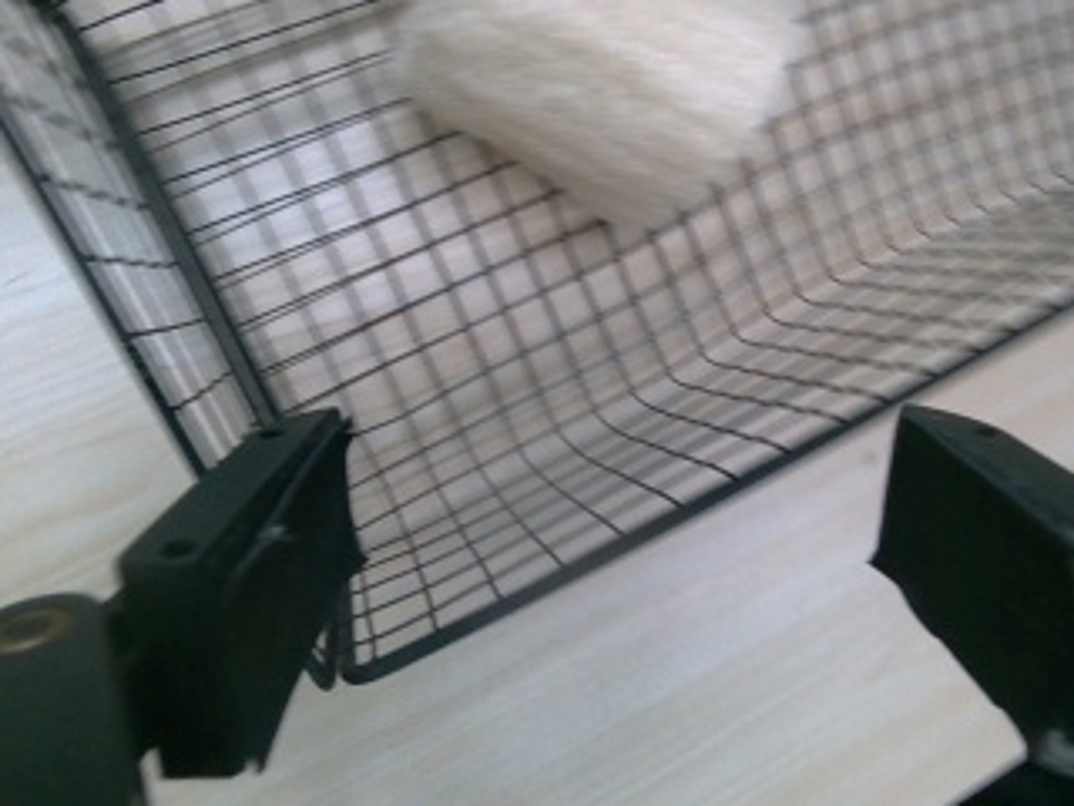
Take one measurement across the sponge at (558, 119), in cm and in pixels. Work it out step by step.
Physical size ≈ 7.8 cm
Edges: (434, 119), (766, 119)
Apparent size = 766 - 434 = 332 px
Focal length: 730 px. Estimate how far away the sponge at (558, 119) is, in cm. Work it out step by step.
Distance = focal length * physical size / apparent size = 730 * 7.8 / 332 = 17.2 cm
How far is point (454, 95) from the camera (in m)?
0.165
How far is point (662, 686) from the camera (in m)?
0.246
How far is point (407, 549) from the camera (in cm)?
21.4
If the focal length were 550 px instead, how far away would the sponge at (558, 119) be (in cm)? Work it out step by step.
Distance = focal length * physical size / apparent size = 550 * 7.8 / 332 = 12.9 cm
